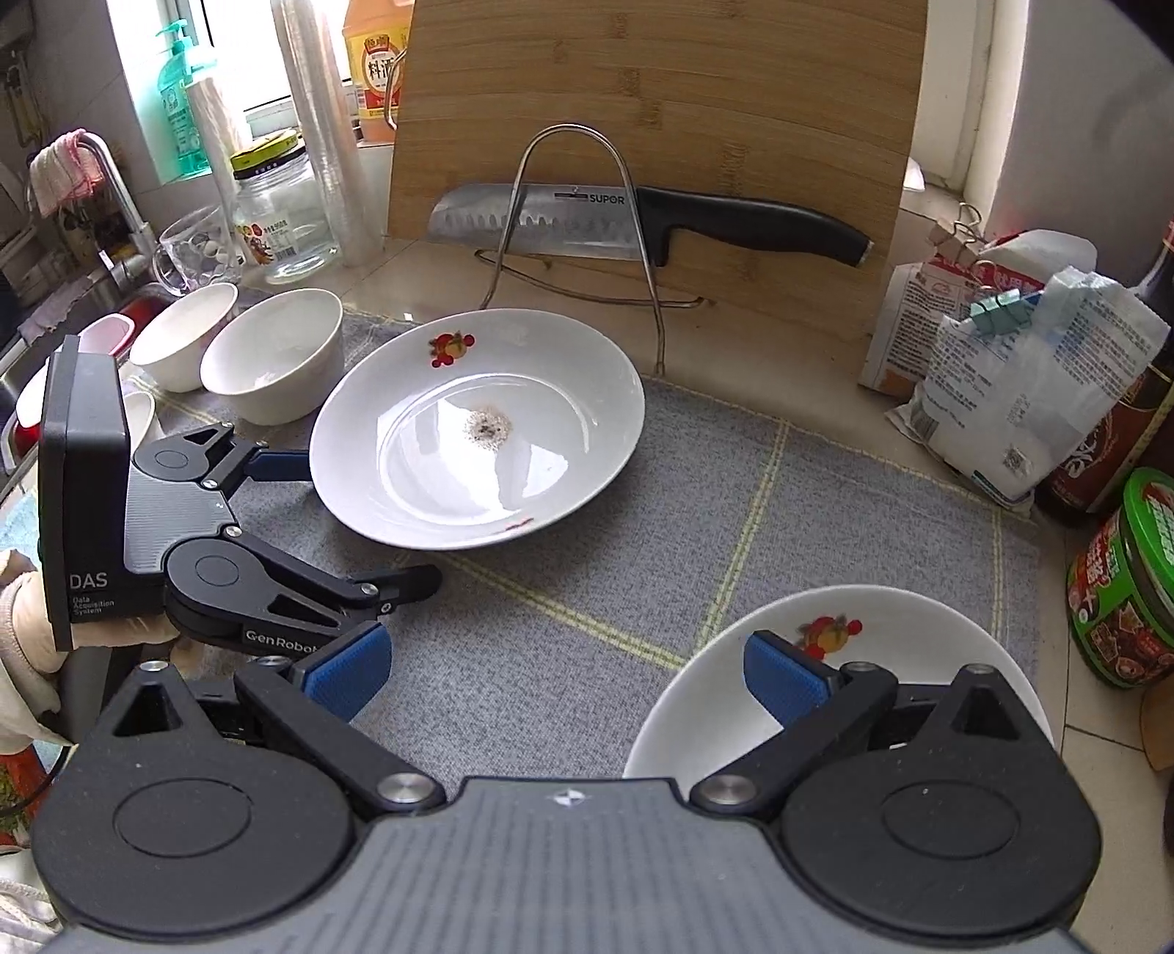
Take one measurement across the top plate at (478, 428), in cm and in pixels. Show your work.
Physical size: about 17.9 cm
Edge pixels: (312, 478), (638, 379)
Size in pixels = sqrt((638 - 312)^2 + (478 - 379)^2) = 341 px
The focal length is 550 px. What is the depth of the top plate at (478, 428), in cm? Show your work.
Depth = focal length * physical size / size in pixels = 550 * 17.9 / 341 = 28.9 cm
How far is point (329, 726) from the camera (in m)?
0.069
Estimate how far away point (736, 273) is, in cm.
28.1
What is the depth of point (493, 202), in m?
0.322
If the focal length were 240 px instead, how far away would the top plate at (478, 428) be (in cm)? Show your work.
Depth = focal length * physical size / size in pixels = 240 * 17.9 / 341 = 12.6 cm
